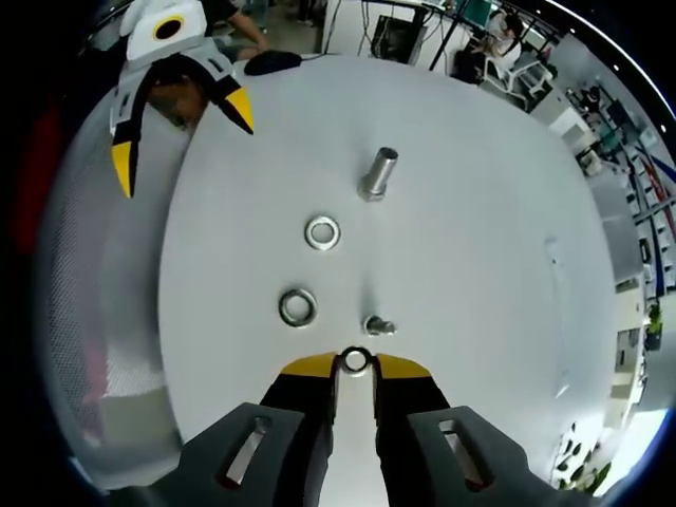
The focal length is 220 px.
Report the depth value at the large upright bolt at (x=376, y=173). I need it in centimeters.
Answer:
~20.3 cm
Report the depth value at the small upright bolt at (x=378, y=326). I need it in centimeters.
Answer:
~17.6 cm
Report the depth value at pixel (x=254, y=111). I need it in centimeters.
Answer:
~26.3 cm
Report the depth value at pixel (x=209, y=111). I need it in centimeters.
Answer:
~25.8 cm
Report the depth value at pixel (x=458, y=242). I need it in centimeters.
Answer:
~24.8 cm
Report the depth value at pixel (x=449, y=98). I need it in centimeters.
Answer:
~35.0 cm
